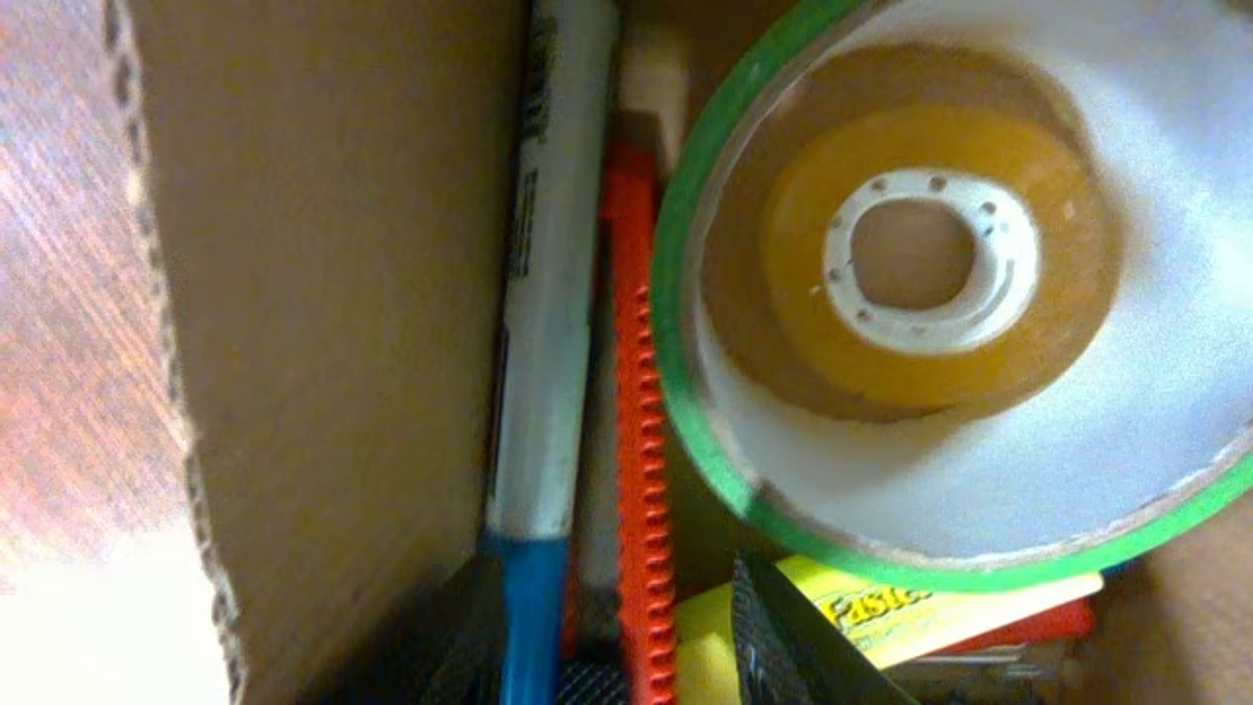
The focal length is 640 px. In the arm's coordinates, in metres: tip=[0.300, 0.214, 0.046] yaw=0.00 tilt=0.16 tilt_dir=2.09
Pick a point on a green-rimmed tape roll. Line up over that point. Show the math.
Green-rimmed tape roll: at (1203, 492)
Going straight down, the gripper lands at: (641, 432)
Offset right in the image ≈ 0.100 m
Offset up in the image ≈ 0.006 m, ignoring height (the point only appears below the landing spot because of the viewpoint)
Image right, in the arm's axes = (cos(yaw), sin(yaw)) = (cos(0.00), sin(0.00)) = (1.000, 0.000)
Image up, in the arm's axes = (-sin(yaw), cos(yaw)) = (0.000, 1.000)
Move = offset right * image right + offset up * image up = 0.100 * (1.000, 0.000) + 0.006 * (0.000, 1.000) = (0.100, 0.006) m
Target = tip + move = (0.300, 0.214) + (0.100, 0.006) = (0.400, 0.220) m
Distance to move = sqrt(0.100^2 + 0.006^2) = 0.100 m
Lined up before the move (within 0.02 m)? 0.100 >= 0.02, so no
